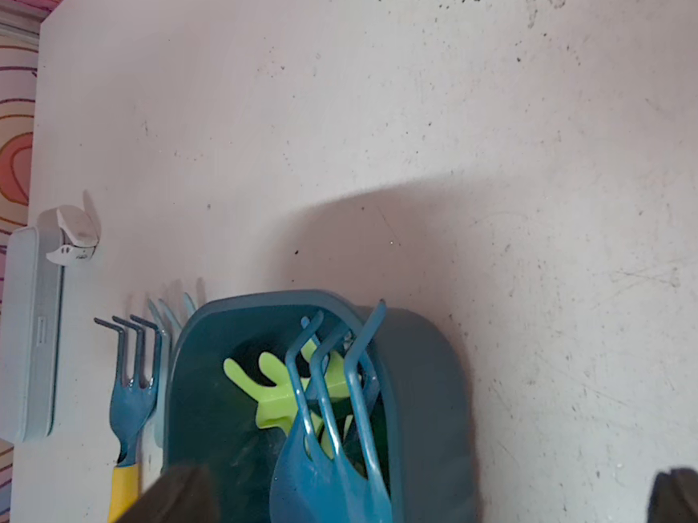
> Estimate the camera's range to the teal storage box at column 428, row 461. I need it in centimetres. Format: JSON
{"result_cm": 21.2}
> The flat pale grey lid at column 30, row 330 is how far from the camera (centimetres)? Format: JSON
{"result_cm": 62.0}
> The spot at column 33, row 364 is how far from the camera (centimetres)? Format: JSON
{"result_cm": 62.1}
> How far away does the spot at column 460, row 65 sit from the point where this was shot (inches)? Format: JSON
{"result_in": 10.2}
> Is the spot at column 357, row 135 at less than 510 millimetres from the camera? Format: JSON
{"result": true}
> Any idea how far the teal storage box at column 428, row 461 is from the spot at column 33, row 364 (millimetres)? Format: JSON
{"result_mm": 533}
